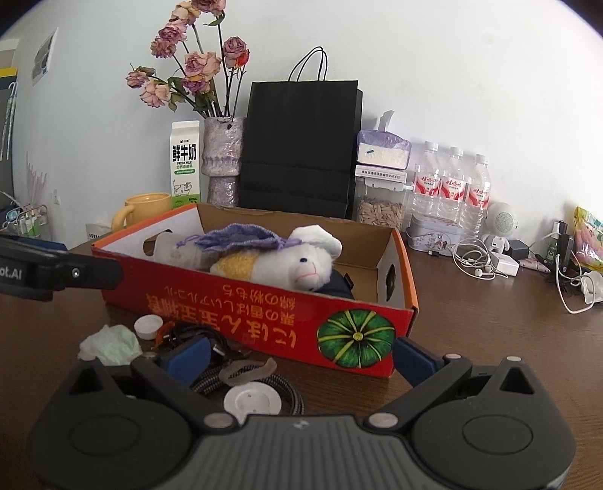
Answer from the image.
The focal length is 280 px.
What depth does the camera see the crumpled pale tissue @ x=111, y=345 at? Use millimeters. 150 millimeters.
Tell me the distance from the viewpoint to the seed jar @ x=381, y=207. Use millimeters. 534 millimeters.
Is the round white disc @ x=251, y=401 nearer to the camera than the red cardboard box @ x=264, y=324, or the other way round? The round white disc.
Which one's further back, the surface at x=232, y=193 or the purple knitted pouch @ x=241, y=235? The surface at x=232, y=193.
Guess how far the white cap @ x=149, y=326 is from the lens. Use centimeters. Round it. 23 centimeters.
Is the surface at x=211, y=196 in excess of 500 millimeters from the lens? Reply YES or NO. YES.
